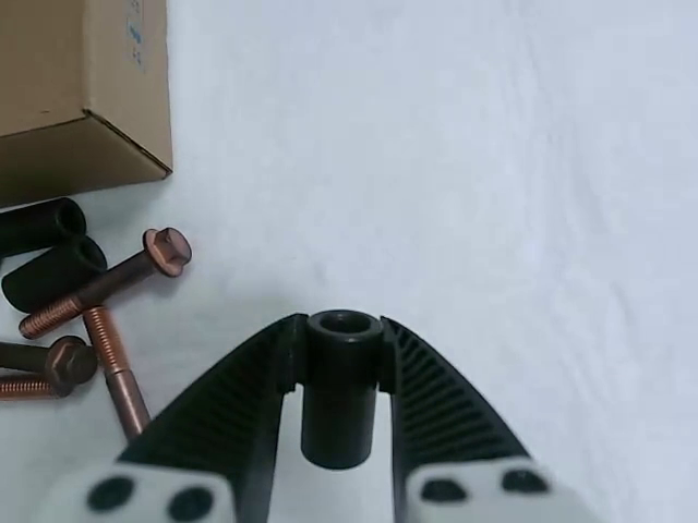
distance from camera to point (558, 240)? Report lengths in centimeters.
18.2 cm.
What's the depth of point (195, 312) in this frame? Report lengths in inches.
7.7 in.
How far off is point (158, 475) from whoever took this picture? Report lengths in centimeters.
7.7 cm.
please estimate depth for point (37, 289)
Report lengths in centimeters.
18.8 cm.
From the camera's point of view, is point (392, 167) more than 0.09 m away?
Yes.
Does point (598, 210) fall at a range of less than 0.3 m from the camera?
Yes.
